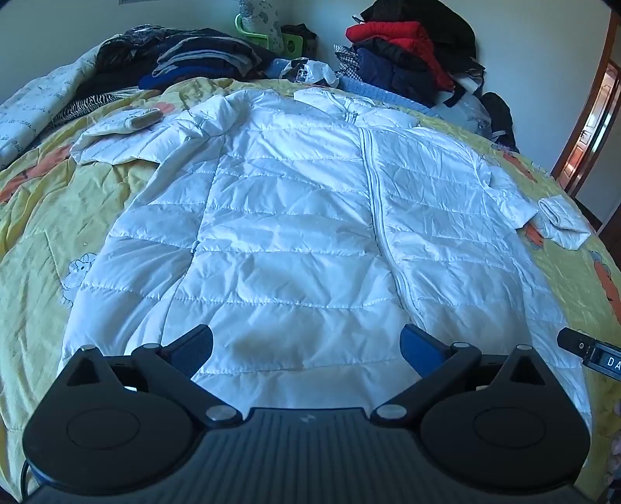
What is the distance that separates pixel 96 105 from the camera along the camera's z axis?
55.6 centimetres

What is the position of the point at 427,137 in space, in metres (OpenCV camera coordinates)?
(0.192, -0.193, 0.408)

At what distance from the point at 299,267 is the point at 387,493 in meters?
0.196

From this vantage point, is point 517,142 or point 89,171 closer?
point 89,171

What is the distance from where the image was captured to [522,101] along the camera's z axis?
55.45 inches

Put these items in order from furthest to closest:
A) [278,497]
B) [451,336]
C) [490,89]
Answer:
[490,89] → [451,336] → [278,497]

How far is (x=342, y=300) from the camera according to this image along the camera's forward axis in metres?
0.211

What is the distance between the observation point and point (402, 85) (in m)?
1.317

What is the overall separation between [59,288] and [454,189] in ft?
1.585

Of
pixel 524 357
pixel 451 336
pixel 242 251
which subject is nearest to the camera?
pixel 524 357

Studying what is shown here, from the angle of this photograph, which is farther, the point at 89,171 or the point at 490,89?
the point at 490,89

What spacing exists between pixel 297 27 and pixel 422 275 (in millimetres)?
2755

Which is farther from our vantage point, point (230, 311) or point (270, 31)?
point (270, 31)

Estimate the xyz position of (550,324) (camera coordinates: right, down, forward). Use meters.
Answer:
(0.276, 0.076, 0.236)

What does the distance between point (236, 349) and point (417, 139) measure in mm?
384

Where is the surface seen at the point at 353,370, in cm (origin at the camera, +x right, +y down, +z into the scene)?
(2.9, 7.1, 17.0)

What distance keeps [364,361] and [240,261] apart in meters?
0.121

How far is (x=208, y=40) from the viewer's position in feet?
1.824

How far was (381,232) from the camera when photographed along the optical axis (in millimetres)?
293

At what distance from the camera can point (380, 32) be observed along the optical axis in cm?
126.5

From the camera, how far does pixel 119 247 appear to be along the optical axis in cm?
21.1

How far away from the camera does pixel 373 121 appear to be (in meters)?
0.462

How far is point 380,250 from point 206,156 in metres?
0.225
